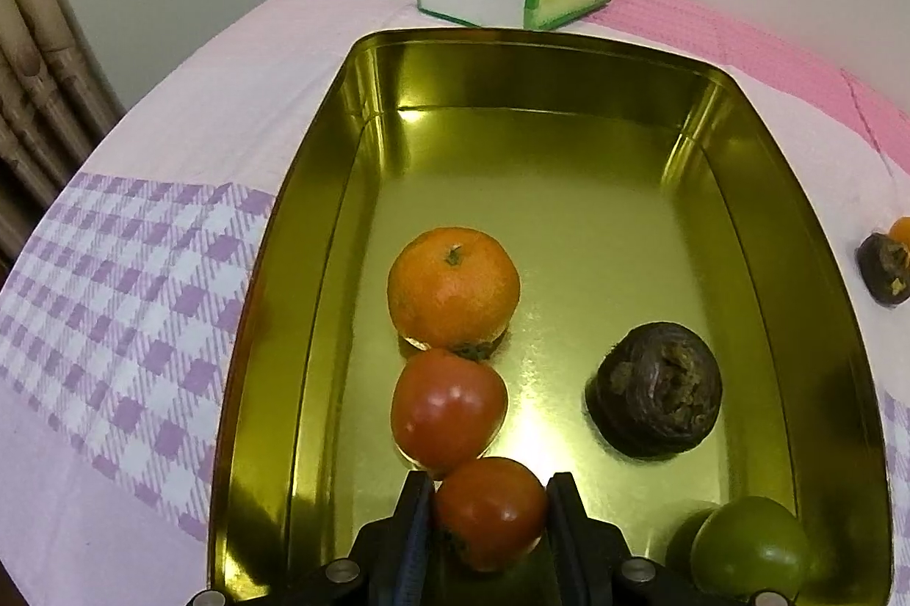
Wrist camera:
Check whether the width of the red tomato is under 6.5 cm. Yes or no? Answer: Yes.
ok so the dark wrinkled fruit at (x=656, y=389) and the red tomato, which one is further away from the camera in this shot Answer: dark wrinkled fruit
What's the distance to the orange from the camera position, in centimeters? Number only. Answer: 12.6
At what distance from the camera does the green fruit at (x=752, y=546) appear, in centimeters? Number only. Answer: 10.0
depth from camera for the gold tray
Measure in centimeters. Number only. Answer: 12.0
